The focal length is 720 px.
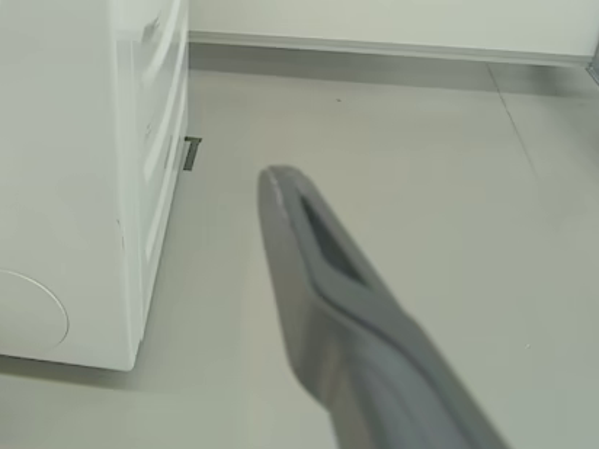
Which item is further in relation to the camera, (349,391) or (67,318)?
(67,318)

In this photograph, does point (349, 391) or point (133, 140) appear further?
point (133, 140)

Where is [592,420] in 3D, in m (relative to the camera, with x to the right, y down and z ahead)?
(0.246, 0.170, 0.729)

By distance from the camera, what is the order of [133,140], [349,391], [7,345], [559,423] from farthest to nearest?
[559,423]
[7,345]
[133,140]
[349,391]

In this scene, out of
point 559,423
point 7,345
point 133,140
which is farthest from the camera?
point 559,423

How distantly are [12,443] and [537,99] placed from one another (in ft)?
3.09

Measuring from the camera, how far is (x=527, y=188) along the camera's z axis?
39.89 inches

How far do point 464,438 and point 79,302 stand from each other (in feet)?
1.80

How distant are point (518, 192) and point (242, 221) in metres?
0.35

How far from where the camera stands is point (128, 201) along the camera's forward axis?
1.804 feet

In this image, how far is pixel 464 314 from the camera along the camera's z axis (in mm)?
816

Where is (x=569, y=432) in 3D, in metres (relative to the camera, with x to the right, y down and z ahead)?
(0.222, 0.177, 0.714)

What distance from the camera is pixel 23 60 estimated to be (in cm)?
44.6

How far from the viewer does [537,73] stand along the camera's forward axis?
1.29 metres

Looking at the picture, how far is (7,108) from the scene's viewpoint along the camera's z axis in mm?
468

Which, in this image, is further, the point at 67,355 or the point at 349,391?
the point at 67,355

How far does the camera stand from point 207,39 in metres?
1.12

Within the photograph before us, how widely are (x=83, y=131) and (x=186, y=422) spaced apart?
300 millimetres

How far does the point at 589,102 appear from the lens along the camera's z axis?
1219 mm

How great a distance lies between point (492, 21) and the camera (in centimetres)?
111.4

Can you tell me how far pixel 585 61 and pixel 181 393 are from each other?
31.69 inches

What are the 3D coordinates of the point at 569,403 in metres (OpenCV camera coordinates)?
(0.231, 0.158, 0.741)

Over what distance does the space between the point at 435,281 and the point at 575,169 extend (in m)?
0.33
